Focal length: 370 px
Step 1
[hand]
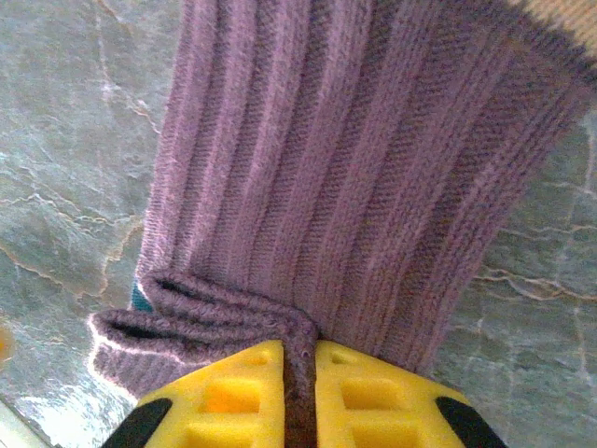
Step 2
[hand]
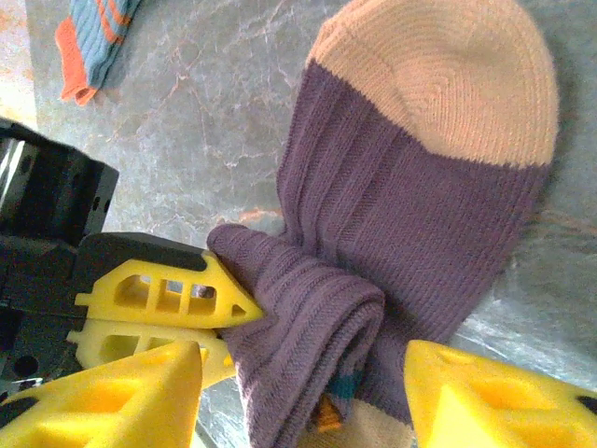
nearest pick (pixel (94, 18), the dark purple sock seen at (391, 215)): The dark purple sock seen at (391, 215)
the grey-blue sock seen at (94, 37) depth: 29.3 centimeters
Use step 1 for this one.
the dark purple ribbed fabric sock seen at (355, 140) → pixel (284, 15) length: 2.9 centimeters
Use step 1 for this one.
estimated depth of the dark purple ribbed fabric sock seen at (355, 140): 7.4 centimeters
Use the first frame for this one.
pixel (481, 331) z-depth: 8.0 centimeters
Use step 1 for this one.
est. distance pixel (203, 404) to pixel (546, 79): 8.2 centimeters
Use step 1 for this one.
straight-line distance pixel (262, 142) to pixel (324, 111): 1.6 centimeters
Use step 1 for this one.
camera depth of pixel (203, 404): 6.6 centimeters
